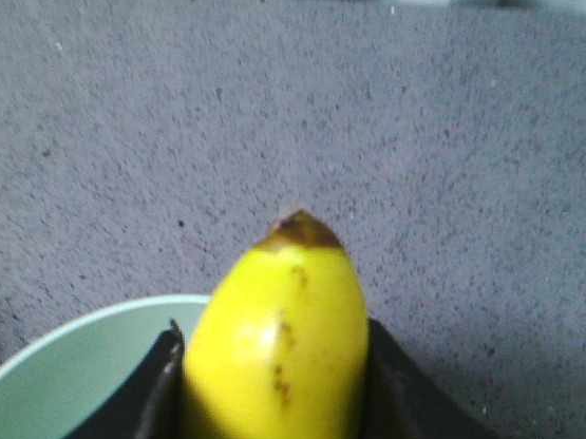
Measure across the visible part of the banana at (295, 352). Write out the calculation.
True size ≈ 3.4 cm
Opposite edges: (189, 344), (367, 358)
Size in pixels = √((367 - 189)² + (358 - 344)²) = 179 px
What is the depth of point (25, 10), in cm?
48.4
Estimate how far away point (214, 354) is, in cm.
9.2
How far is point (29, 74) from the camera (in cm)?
43.7
